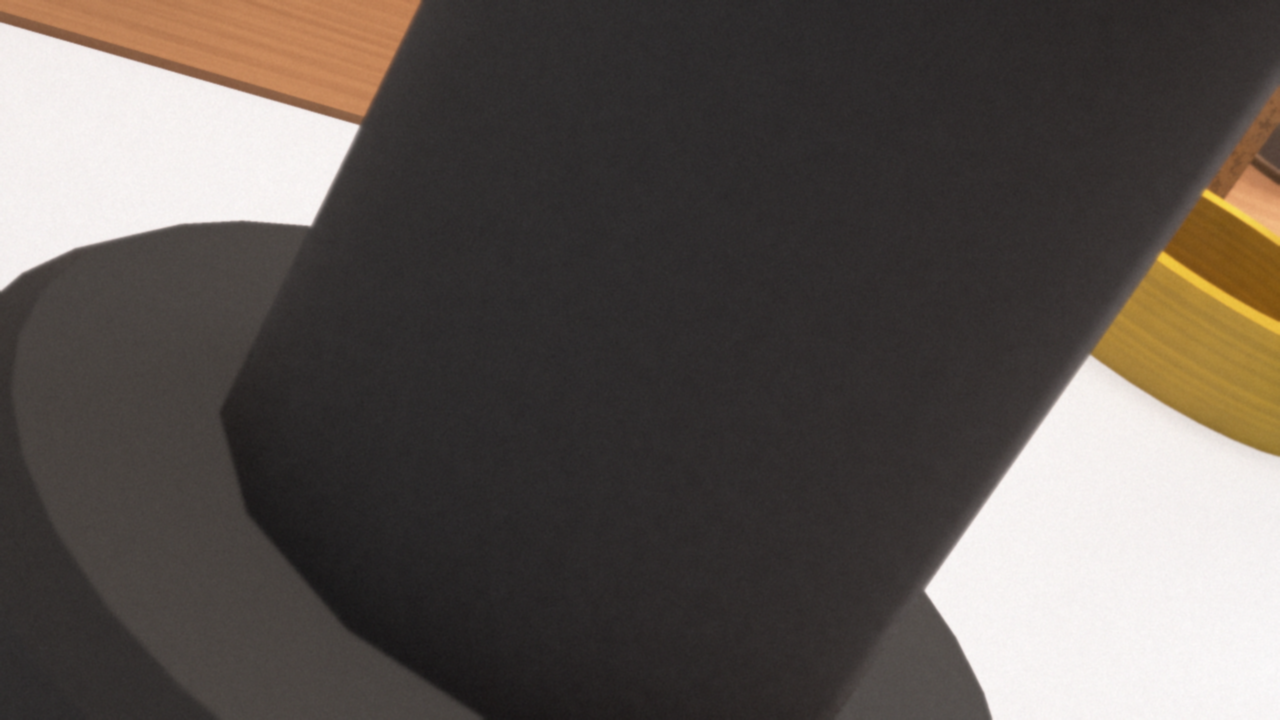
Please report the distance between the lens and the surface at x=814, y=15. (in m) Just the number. 0.120
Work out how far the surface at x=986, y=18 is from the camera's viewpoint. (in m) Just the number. 0.119
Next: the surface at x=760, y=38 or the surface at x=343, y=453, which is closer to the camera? surface at x=760, y=38
